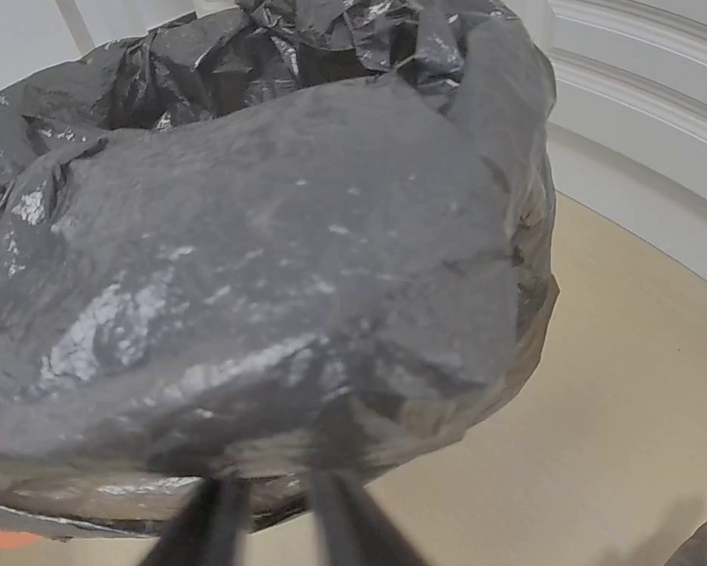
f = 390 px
Along the viewing direction, how far away is point (524, 440)?
A) 264 mm
B) 128 mm
C) 1114 mm
D) 542 mm
Answer: A
So which is further, point (583, 12) or point (135, 42)?
A) point (583, 12)
B) point (135, 42)
Answer: A
So how far away from us is point (577, 151) in this picture?
A) 371 mm
B) 654 mm
Answer: A
Point (536, 442) — depth?
A) 262 mm
B) 395 mm
Answer: A
